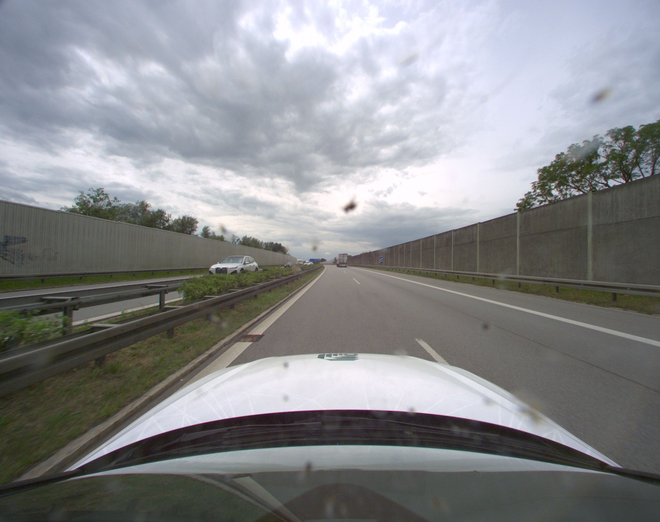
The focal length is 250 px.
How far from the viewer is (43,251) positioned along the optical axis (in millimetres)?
14705

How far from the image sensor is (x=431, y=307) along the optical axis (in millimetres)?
7975

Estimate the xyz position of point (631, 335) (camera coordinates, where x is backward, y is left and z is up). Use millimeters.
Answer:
(-4741, -5690, -1434)

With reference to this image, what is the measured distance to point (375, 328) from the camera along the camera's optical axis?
554cm

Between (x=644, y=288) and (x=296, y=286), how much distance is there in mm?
12999

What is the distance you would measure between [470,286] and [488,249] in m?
4.77

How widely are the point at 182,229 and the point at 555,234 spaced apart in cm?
9101

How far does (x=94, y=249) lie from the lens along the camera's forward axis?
1778 cm

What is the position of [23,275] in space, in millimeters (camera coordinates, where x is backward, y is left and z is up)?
(-12188, 15352, -797)

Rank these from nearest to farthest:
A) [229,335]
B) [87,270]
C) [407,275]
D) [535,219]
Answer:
[229,335], [535,219], [87,270], [407,275]

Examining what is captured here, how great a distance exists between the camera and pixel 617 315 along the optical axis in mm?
6367

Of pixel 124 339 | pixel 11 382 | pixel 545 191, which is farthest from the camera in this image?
pixel 545 191

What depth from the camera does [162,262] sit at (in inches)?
980

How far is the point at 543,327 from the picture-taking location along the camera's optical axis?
17.5 ft

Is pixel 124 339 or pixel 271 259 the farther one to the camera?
pixel 271 259

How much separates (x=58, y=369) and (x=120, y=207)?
78871 millimetres

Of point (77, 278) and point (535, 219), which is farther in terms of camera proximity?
point (77, 278)

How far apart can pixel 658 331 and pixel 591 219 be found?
7.46m

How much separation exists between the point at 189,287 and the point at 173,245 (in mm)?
23582

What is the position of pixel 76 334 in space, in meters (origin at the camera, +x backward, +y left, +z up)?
(-2.94, 3.07, -0.88)

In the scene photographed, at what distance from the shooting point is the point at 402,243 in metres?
38.6

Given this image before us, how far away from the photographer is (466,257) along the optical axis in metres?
20.0

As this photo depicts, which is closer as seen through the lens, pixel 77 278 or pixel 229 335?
pixel 229 335
